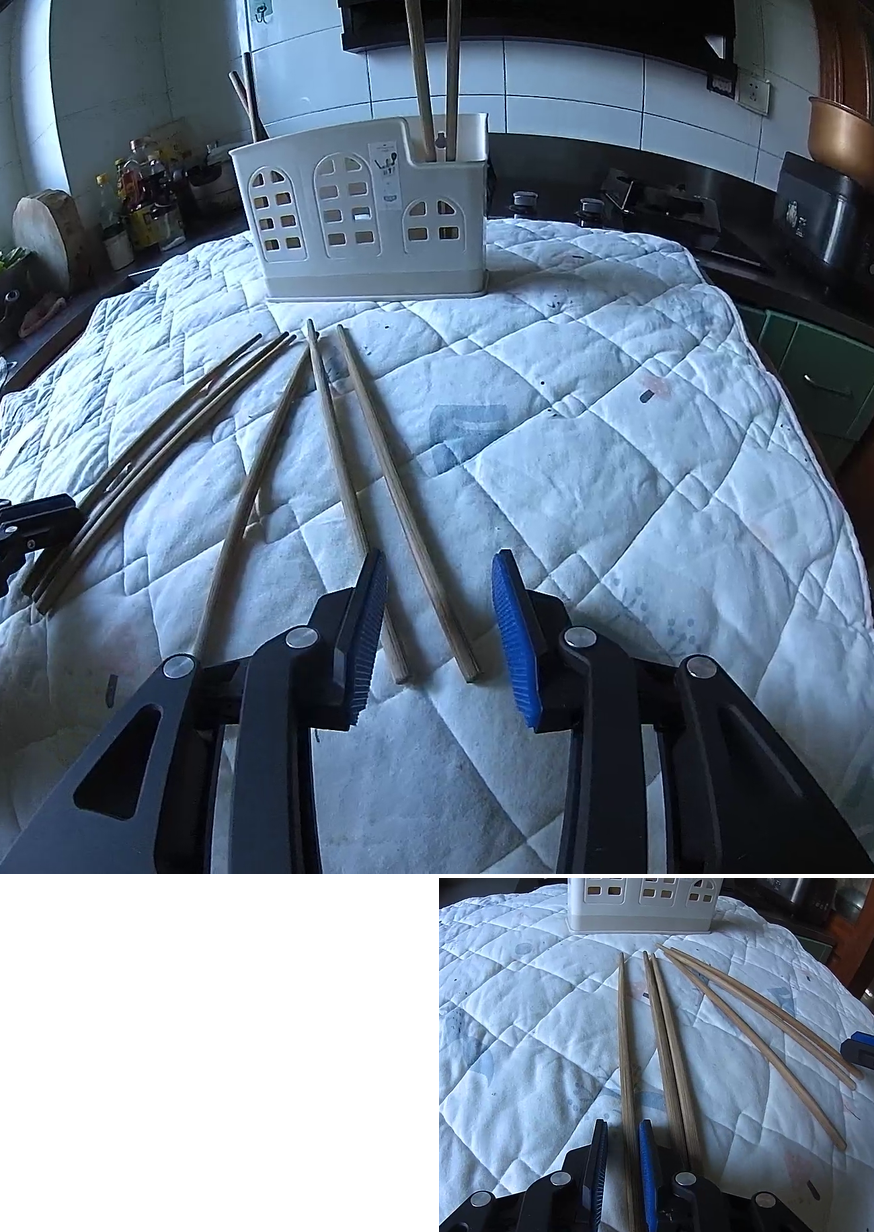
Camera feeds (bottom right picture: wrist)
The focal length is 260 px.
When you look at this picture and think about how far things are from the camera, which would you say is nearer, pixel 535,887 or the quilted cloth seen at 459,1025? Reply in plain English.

Looking at pixel 535,887 and the quilted cloth seen at 459,1025, the camera sits closer to the quilted cloth seen at 459,1025.

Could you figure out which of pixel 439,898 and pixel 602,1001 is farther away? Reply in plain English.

For pixel 439,898 versus pixel 602,1001, the deeper object is pixel 439,898.

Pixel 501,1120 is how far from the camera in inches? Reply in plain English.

Measured from the camera, pixel 501,1120 is 4.5 in away.

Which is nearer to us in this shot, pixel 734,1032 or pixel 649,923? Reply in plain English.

Comparing pixel 734,1032 with pixel 649,923, the nearer to the camera is pixel 734,1032.

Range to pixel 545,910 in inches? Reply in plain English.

The distance between the lens and pixel 545,910 is 12.3 in.

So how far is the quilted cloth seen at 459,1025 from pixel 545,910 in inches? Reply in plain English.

The real-world distance between the quilted cloth seen at 459,1025 and pixel 545,910 is approximately 9.7 in.

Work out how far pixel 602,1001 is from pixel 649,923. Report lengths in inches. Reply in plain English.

The real-world distance between pixel 602,1001 and pixel 649,923 is approximately 6.2 in.

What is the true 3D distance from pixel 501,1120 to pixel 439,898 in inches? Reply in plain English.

Pixel 501,1120 and pixel 439,898 sit about 31.6 in from each other.

